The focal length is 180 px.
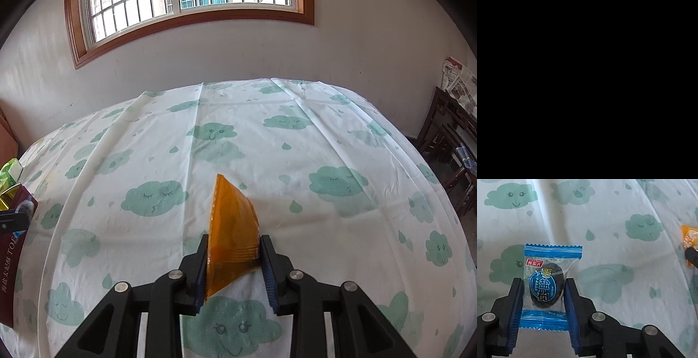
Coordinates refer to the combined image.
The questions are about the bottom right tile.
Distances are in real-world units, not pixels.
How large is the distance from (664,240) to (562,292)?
0.191 meters

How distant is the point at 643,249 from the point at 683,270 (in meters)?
0.078

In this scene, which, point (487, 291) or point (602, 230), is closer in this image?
point (487, 291)

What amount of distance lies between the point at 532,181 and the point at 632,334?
0.694 ft

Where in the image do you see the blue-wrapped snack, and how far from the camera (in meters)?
(549, 288), 0.107 meters

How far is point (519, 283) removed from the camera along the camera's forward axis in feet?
0.328

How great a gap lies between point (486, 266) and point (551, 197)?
0.373ft

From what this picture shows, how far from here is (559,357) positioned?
155 millimetres

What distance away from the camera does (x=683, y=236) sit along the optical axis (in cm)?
25.5

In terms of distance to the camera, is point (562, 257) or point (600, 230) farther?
point (600, 230)

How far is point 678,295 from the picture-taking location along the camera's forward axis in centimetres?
22.1

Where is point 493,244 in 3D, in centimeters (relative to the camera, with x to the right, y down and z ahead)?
(-9.8, -2.3, 16.6)

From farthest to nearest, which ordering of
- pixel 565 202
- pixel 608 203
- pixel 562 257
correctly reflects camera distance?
1. pixel 608 203
2. pixel 565 202
3. pixel 562 257

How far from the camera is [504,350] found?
2.44 inches

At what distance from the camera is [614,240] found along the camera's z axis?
0.702 ft

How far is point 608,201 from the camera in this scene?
233 mm

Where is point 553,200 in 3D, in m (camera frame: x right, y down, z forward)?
(-0.041, -0.083, 0.203)

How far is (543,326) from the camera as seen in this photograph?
0.110m
